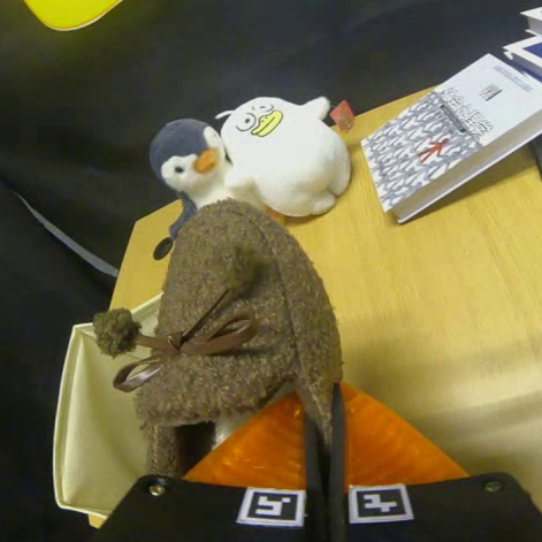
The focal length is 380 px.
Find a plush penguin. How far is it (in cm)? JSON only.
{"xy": [285, 147], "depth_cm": 46.3}
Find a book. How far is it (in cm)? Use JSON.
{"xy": [485, 113], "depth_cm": 39.3}
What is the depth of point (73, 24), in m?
0.44
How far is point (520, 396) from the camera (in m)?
0.28
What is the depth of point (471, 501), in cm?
6.0
